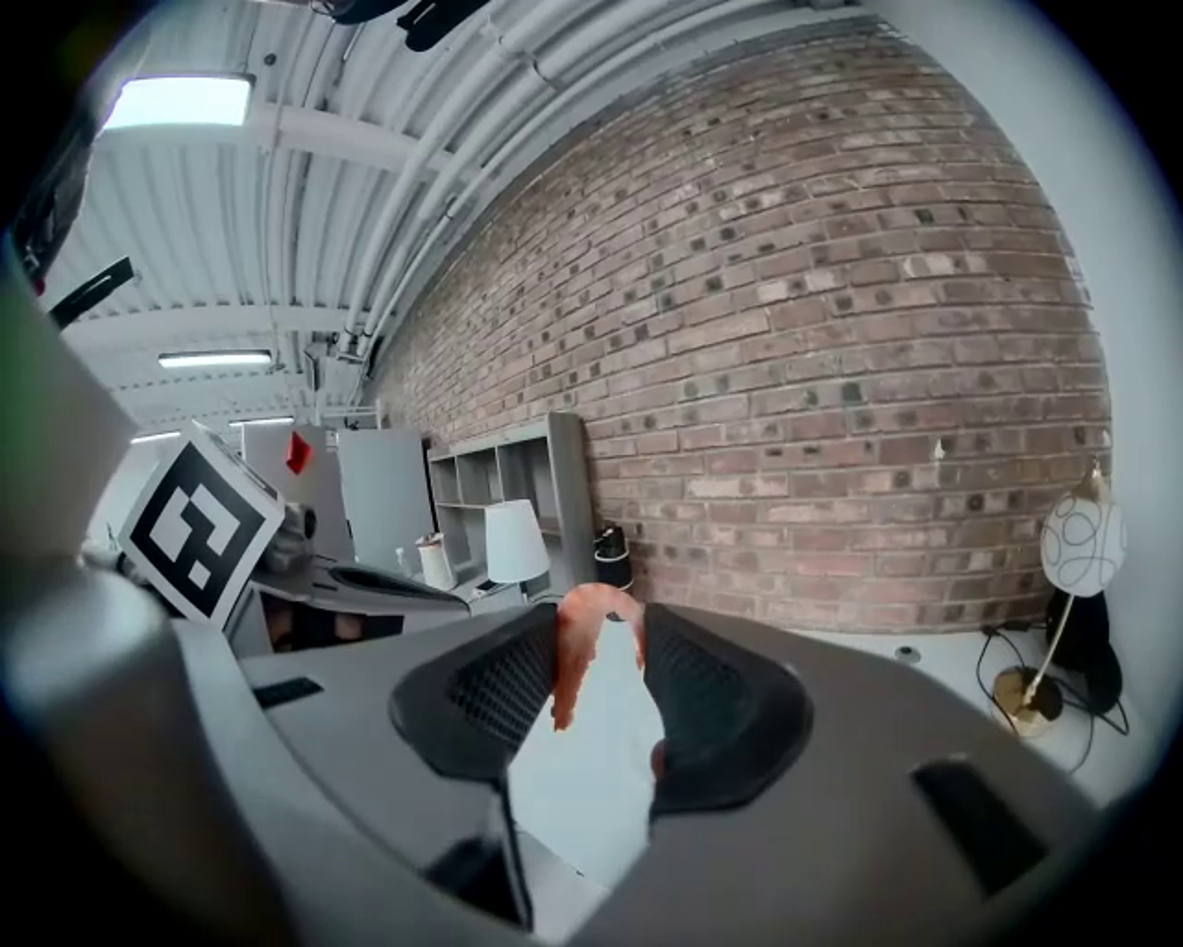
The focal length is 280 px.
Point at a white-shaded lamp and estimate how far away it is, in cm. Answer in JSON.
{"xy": [514, 550], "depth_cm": 60.9}
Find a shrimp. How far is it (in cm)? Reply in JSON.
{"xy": [585, 607], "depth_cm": 11.4}
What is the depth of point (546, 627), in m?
0.099
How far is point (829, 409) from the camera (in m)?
0.448
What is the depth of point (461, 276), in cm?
119.9
